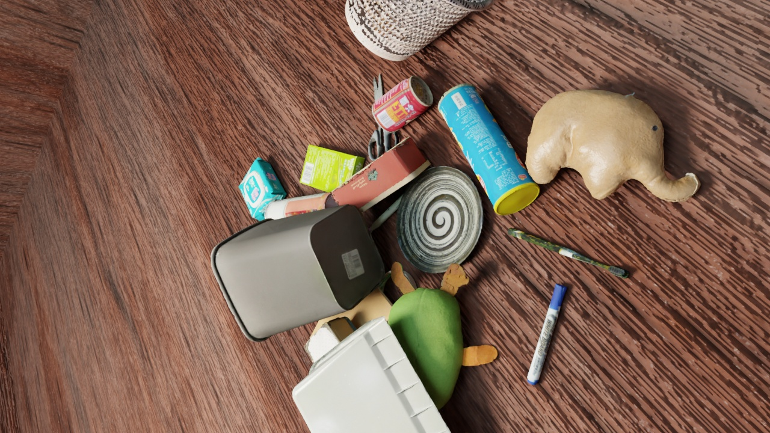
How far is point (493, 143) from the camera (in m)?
0.810
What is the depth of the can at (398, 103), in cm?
97.9
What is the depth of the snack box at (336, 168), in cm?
112.2
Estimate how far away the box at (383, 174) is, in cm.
97.2
